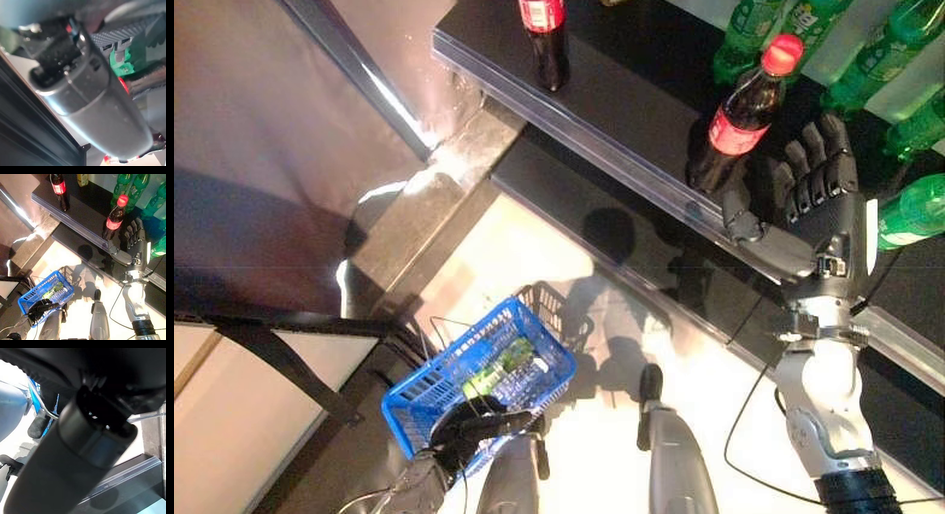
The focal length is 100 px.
What's the range from the camera to the point at (145, 493)?
A) 1.194 metres B) 0.596 metres
Answer: B
What's the range from the camera to the point at (156, 494)?
A) 1.104 metres B) 0.626 metres
Answer: B
What's the range from the camera to the point at (149, 466)?
A) 0.563 metres B) 2.234 metres C) 1.121 metres D) 4.450 metres
Answer: A
What's the range from the camera to the point at (14, 438)?
A) 0.494 metres B) 0.329 metres C) 0.219 metres
Answer: A
What's the range from the camera to the point at (17, 462)?
A) 0.313 metres B) 0.519 metres
Answer: B
What's the range from the camera to the point at (157, 454)?
A) 0.316 metres B) 0.603 metres C) 0.166 metres
Answer: B
